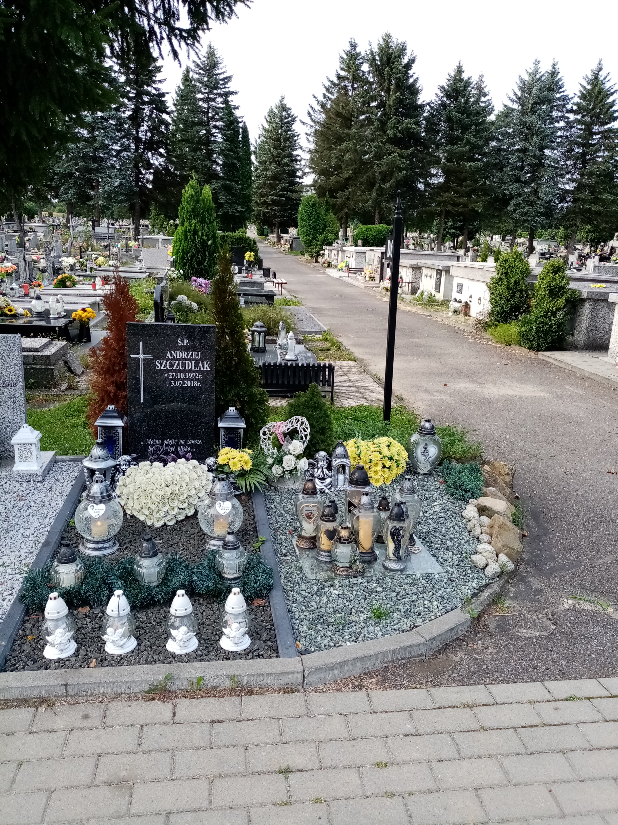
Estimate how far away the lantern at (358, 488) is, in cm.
287.8
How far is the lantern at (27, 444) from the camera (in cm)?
358.9
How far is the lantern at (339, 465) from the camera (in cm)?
342.2
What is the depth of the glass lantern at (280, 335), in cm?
630.0
